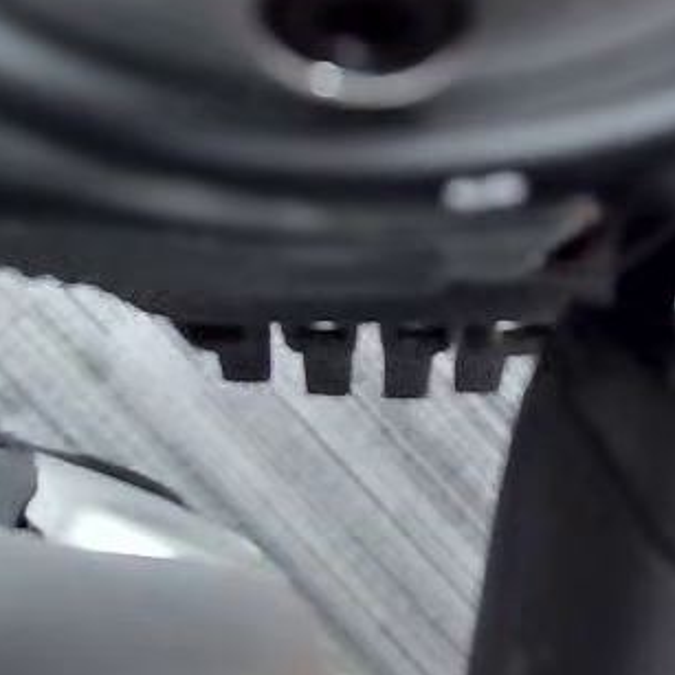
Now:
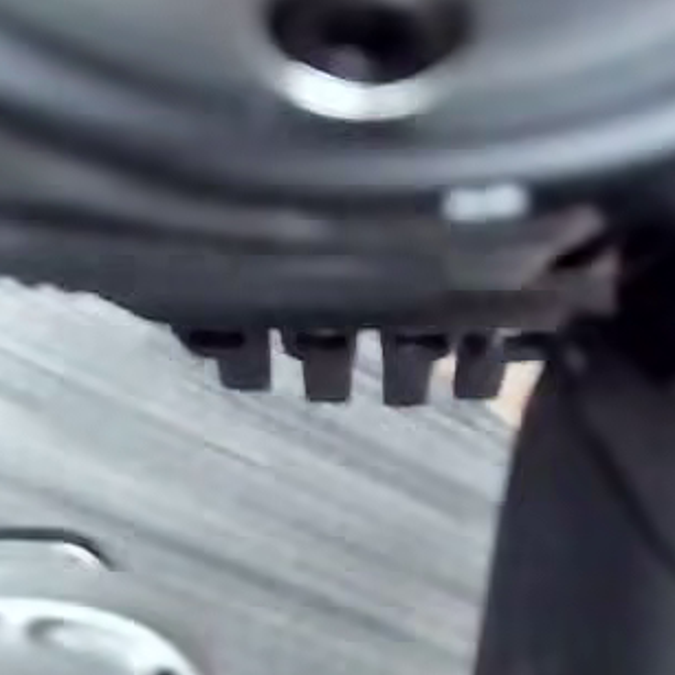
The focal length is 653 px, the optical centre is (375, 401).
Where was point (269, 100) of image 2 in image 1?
moved
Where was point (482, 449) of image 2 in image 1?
hidden
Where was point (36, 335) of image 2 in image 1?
hidden
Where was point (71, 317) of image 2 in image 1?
hidden
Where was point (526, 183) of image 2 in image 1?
moved
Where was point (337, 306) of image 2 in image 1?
on the gripper
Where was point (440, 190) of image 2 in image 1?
moved
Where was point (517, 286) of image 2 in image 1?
on the gripper
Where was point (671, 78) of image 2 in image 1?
moved
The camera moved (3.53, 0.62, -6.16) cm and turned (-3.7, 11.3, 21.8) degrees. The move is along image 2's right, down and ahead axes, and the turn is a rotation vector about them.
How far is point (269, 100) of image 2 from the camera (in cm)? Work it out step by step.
Match in image 1: it moved, so can't triangulate
Depth ~ 4.6 cm
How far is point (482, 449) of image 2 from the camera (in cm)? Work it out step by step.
Match in image 1: hidden, so can't triangulate
Depth ~ 65.6 cm
